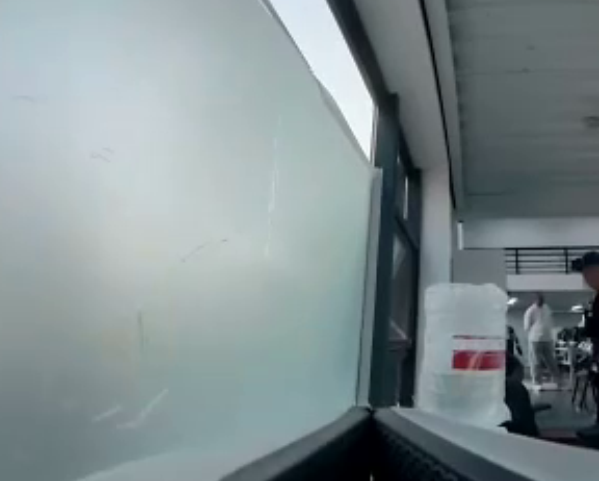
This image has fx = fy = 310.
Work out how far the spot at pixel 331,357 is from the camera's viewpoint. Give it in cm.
119cm
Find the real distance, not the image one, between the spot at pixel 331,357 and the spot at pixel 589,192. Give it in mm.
4077mm
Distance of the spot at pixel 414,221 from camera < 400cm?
yes
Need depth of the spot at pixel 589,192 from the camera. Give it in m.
2.91m
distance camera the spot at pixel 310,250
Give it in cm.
108cm
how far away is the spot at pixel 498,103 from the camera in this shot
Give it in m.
2.11m
